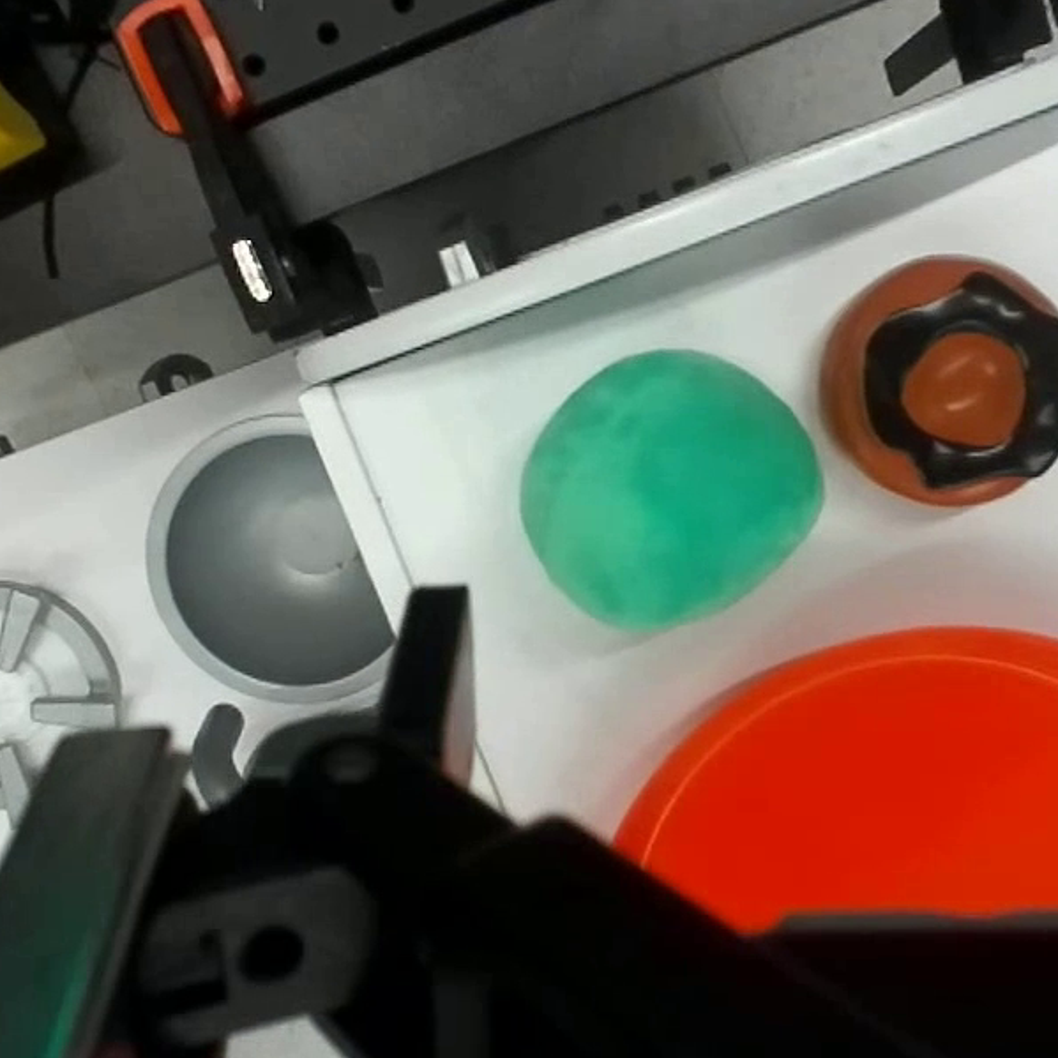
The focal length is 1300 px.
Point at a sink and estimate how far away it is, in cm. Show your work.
Position in the image: (258, 564)
Opposite edges: (202, 443), (308, 701)
Span in the image = sqrt((308 - 202)^2 + (701 - 443)^2) = 279 px
Physical span: about 15.7 cm
Depth = focal length * physical span / span in the image = 1300 * 15.7 / 279 = 73.2 cm
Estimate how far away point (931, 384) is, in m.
0.302
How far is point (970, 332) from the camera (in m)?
0.301
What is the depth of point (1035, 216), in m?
0.321
